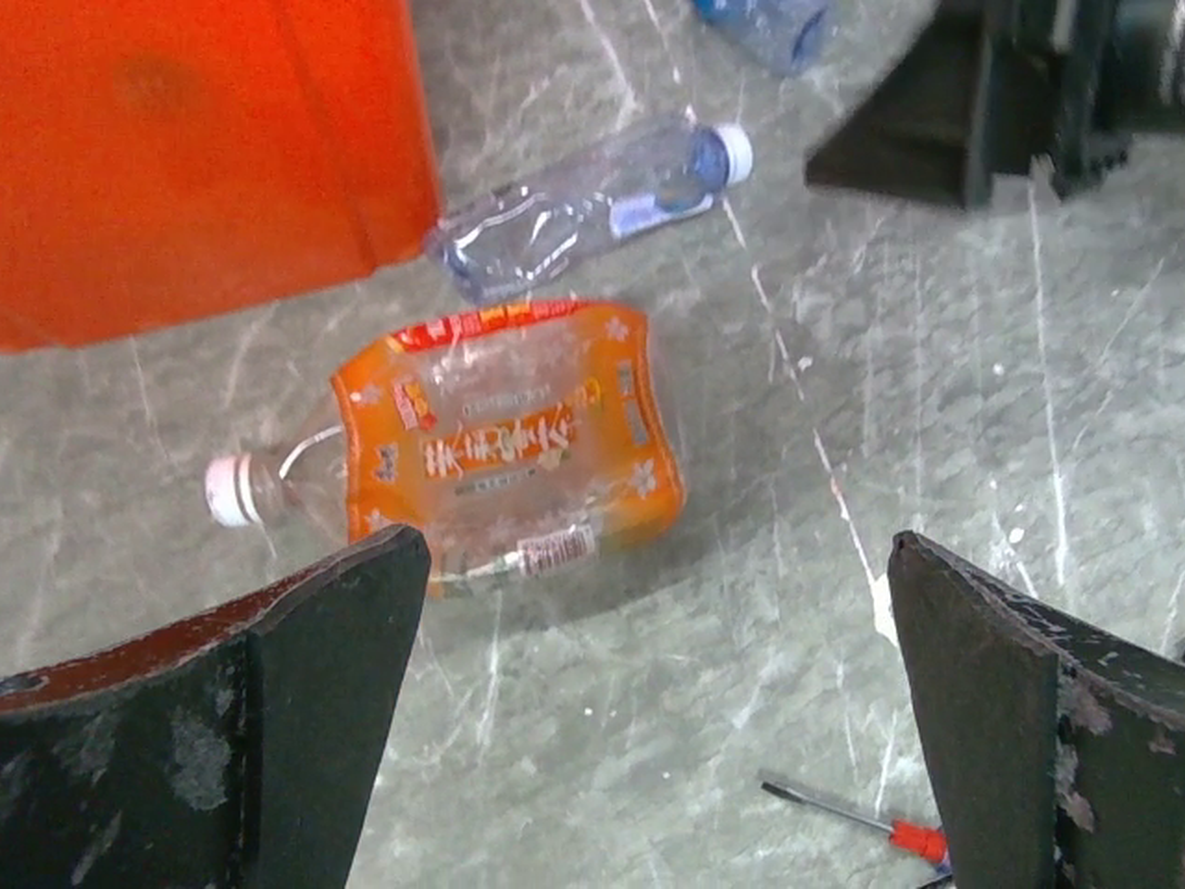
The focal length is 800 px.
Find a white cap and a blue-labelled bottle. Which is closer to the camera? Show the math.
White cap: at (230, 491), depth ~ 32.9 cm
Blue-labelled bottle: at (648, 176), depth ~ 41.4 cm
Compare the depths: 32.9 < 41.4
Answer: white cap
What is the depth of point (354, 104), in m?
0.302
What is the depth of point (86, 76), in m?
0.251
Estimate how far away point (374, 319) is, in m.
0.407
